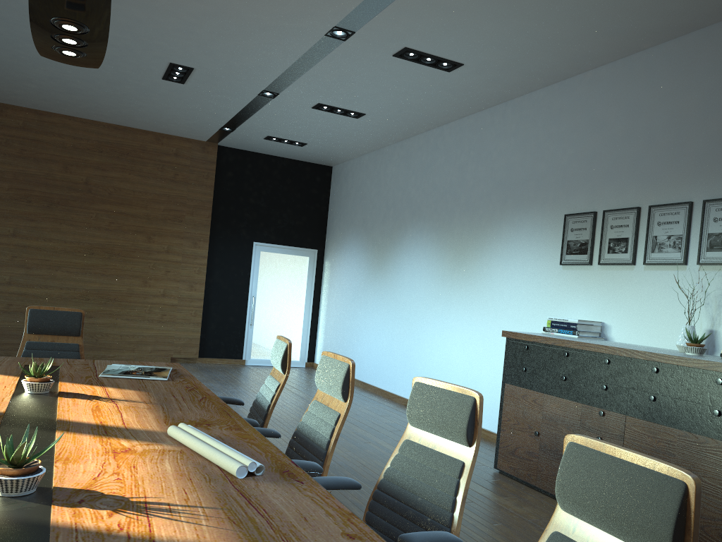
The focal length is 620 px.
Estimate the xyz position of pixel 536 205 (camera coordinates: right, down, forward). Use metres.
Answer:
(1.78, -0.96, 6.36)

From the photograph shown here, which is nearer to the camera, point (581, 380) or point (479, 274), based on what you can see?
point (581, 380)

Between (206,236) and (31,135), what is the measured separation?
2.94 metres

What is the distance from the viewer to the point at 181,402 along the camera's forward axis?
10.4ft

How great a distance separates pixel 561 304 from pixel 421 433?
3829 millimetres

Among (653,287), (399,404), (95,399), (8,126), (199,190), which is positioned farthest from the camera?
(199,190)

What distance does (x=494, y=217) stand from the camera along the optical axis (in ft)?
22.9

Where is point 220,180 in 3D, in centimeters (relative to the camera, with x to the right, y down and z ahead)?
(-239, -203, 1061)

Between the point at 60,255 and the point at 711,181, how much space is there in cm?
870

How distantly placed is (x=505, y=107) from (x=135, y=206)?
605cm

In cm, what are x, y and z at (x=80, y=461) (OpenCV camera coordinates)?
(-92, 53, 205)

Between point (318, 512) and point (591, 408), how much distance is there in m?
3.28

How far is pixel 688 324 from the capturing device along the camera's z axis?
4.71 m

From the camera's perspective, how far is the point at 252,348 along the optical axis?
11.0 m

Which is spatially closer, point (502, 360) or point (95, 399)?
point (95, 399)

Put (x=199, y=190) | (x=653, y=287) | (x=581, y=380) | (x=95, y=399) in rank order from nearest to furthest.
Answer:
(x=95, y=399)
(x=581, y=380)
(x=653, y=287)
(x=199, y=190)

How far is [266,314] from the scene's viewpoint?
11097 mm

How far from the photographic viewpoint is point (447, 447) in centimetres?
237

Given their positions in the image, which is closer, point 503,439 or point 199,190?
point 503,439

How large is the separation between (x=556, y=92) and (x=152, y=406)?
199 inches

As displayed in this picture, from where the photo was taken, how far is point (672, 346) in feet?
15.8

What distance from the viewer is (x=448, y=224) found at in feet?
25.6

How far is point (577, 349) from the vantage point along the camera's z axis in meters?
4.71
